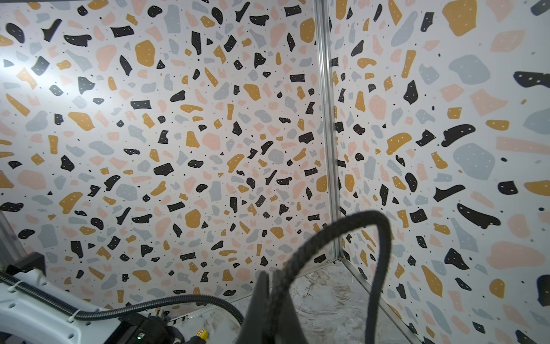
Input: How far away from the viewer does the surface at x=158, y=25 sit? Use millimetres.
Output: 558 mm
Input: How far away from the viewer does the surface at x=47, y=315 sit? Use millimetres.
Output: 244 mm
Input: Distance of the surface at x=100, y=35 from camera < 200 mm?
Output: nope
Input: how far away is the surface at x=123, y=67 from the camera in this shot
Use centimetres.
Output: 55.7 cm
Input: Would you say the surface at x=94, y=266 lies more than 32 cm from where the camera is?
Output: yep
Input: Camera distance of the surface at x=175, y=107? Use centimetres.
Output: 60.8 cm
